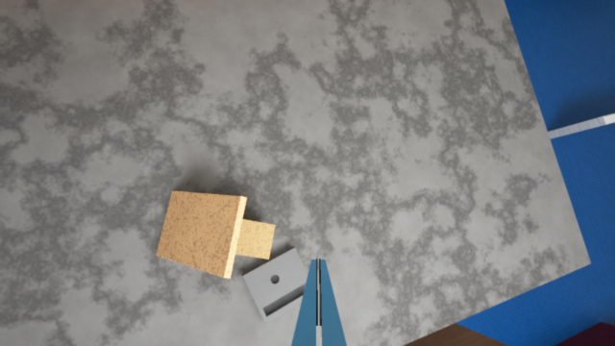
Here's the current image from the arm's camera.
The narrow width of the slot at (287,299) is 16 mm.
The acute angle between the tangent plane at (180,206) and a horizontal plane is 52°.
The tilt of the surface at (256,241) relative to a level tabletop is 0°.
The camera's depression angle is 73°.
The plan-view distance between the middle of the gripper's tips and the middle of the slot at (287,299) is 128 mm.
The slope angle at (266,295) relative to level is 0°.
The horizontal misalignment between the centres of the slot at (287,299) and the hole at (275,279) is 41 mm.
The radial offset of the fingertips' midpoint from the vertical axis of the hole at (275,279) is 87 mm.
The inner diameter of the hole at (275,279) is 15 mm.
